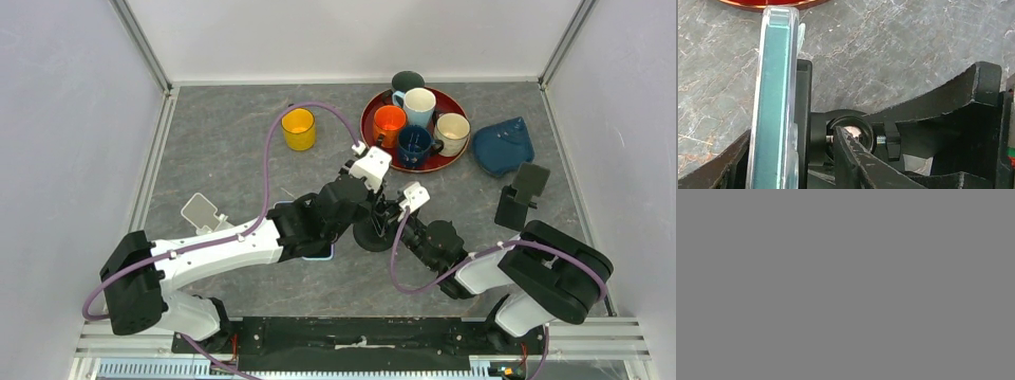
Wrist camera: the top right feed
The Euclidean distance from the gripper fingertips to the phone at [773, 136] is 0.058m.
